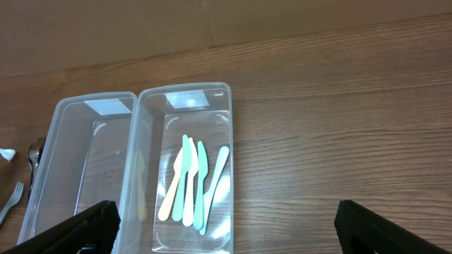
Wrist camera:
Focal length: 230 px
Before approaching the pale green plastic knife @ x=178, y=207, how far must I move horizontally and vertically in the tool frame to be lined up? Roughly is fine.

Left: 9 centimetres, down: 27 centimetres.

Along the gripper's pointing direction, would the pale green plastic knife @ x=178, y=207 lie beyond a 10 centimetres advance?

Yep.

